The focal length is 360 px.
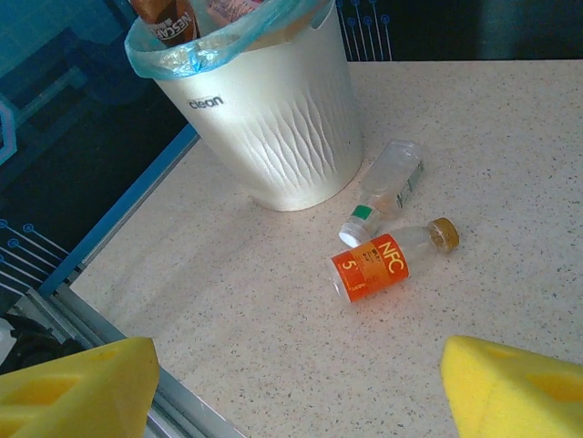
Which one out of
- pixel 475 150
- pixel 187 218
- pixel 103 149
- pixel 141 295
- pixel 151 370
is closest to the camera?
pixel 151 370

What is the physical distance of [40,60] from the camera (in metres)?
0.64

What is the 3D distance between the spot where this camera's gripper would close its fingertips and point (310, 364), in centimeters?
35.3

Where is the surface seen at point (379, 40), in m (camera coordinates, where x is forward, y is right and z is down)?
(0.711, 0.174, -0.365)

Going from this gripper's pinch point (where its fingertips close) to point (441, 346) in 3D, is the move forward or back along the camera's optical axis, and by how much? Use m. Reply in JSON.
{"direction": "forward", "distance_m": 0.288}

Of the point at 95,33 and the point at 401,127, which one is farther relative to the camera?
the point at 95,33

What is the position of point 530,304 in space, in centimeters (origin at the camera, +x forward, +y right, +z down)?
(37.3, 25.1, 8.6)

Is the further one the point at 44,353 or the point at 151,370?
the point at 44,353

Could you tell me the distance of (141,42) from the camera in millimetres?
450

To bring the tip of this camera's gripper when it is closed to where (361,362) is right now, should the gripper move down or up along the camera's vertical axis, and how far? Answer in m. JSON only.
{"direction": "down", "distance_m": 0.123}

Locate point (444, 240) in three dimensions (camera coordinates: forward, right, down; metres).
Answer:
(0.414, 0.176, 0.021)

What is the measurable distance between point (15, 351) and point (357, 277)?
1.309ft

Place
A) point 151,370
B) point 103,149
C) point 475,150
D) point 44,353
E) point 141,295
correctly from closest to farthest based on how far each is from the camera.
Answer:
point 151,370 < point 44,353 < point 475,150 < point 141,295 < point 103,149

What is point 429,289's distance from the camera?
1.383 feet

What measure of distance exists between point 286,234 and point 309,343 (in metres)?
0.18

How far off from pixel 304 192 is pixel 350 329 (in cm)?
21.3

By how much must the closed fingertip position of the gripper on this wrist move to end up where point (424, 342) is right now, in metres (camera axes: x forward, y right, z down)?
(0.295, 0.143, 0.097)

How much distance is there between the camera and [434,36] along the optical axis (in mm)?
646

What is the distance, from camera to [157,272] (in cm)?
60.6

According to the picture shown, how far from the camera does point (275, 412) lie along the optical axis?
401 millimetres

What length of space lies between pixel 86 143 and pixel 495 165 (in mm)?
751

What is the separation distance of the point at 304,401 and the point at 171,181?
1.758ft

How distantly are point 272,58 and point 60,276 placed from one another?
2.133ft

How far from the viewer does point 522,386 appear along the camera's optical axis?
6.4 centimetres

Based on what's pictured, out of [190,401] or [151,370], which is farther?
[190,401]

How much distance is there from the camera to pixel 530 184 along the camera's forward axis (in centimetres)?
45.5

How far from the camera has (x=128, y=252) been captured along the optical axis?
0.67m
